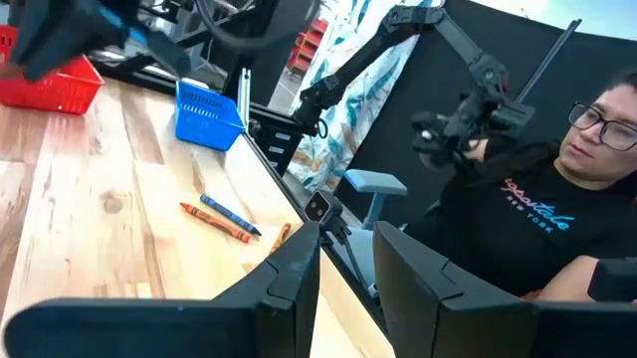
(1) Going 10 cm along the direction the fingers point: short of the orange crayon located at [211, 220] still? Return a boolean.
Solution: True
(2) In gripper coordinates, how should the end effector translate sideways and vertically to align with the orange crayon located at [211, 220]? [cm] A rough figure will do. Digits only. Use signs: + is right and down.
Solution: -14, 12
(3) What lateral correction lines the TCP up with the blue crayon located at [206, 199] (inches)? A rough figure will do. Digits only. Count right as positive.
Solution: -6
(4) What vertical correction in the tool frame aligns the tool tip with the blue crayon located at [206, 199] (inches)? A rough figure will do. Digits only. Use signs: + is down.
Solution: 4
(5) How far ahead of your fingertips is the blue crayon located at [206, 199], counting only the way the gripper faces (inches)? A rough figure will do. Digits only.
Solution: 11
